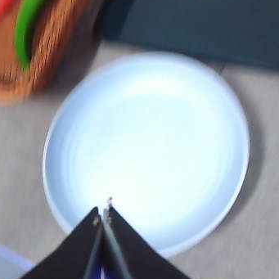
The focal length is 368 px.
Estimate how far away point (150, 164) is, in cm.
35.8
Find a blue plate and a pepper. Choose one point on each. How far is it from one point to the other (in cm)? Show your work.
Blue plate: pixel (145, 147), depth: about 36.5 cm
Pepper: pixel (33, 6), depth: about 45.4 cm
Gap in the image plane: about 21.6 cm
Depth gap = 45.4 - 36.5 = 8.9 cm
Total distance = sqrt(gap in the image plane^2 + depth gap^2) = sqrt(21.6^2 + 8.9^2) = 23.4 cm
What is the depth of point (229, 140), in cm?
33.4
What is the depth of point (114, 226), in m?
0.111
